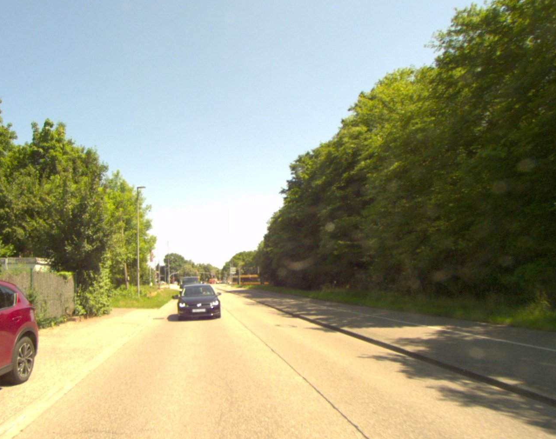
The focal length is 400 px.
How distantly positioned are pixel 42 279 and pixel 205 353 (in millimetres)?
5859

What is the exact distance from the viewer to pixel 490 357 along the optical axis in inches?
352

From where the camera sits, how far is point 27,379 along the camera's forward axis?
206 inches

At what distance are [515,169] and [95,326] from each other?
48.5 ft

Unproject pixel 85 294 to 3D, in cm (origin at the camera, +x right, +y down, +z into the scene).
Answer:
(-749, 280, 1400)

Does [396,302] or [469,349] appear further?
[396,302]

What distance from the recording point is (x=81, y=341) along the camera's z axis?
9.81 m

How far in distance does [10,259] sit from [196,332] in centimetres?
1452

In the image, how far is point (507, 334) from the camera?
40.1 feet

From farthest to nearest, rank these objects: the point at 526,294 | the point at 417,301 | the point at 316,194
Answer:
1. the point at 316,194
2. the point at 417,301
3. the point at 526,294

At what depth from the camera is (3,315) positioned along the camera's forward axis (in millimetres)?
4968

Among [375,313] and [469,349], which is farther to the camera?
[375,313]

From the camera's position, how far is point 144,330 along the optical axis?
13134 millimetres

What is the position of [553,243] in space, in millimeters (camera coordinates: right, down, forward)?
(8617, 966, 15110)

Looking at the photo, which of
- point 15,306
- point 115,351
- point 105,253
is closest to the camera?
point 15,306

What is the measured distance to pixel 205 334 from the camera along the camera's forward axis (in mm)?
11814

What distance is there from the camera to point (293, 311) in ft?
68.5

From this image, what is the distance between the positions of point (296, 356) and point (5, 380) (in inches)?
235

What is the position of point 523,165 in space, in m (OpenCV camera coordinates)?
(7.23, -1.48, 14.57)

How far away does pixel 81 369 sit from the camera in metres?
6.82

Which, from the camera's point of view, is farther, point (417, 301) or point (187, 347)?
point (417, 301)

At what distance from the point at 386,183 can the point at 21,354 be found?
75.7ft

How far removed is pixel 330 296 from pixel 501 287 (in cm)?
1154
